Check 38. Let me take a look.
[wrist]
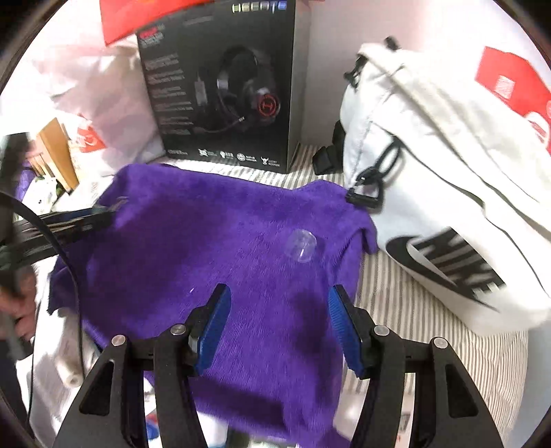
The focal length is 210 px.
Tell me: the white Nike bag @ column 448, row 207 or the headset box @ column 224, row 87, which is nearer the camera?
white Nike bag
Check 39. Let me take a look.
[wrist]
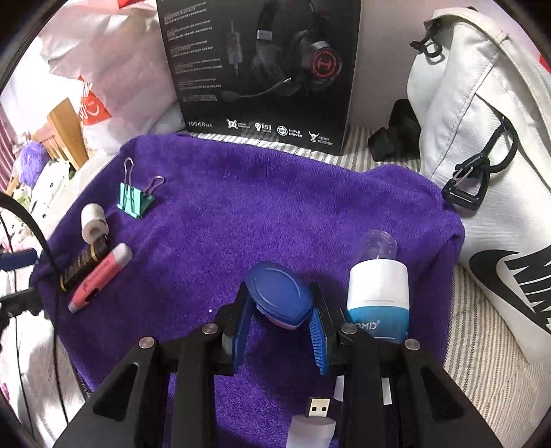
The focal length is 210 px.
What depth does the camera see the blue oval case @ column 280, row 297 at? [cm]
9.3
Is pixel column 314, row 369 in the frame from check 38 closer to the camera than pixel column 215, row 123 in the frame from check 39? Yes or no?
yes
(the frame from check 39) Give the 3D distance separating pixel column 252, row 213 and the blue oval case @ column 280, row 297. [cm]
8.5
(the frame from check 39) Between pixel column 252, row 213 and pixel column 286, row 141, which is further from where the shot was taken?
pixel column 286, row 141
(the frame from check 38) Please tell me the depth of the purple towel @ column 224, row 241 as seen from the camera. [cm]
21.2
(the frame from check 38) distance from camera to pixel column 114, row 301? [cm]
16.5
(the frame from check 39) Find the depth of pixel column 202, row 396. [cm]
4.5
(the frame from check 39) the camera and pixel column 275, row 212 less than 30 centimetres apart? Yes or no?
yes
